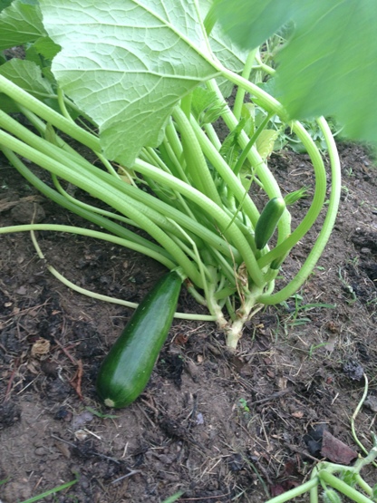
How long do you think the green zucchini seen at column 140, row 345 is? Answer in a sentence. The overall length of the green zucchini seen at column 140, row 345 works out to 21.0 centimetres.
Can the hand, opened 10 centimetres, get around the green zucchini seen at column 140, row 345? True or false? true
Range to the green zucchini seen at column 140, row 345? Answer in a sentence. The scene depth at the green zucchini seen at column 140, row 345 is 96.6 centimetres.
